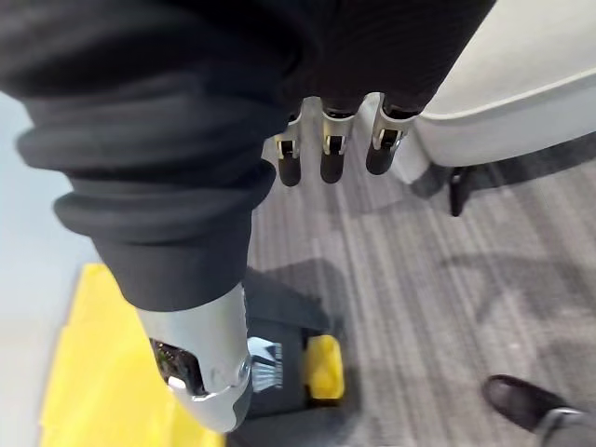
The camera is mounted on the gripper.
Of pixel (268, 118) and pixel (493, 385), which lies nearer to the camera? Tell me briefly. Looks like pixel (268, 118).
What distance is pixel (576, 344) from the camera at, in inches? Roughly is fine. Tell me briefly. Close to 17 inches.
which of pixel (237, 396) and pixel (458, 308) does the camera see from farther away
Tell me briefly. Pixel (458, 308).
Let me know the depth of pixel (22, 344). Measure in inches. Roughly is fine. Tell me briefly. Roughly 16 inches.
how about pixel (593, 191), is it farther than 30 inches from the camera
Yes or no? No.
Tell me the distance between pixel (22, 344) and pixel (576, 344). Measure in inches. Roughly is fine. Tell me briefly. It comes to 33 inches.
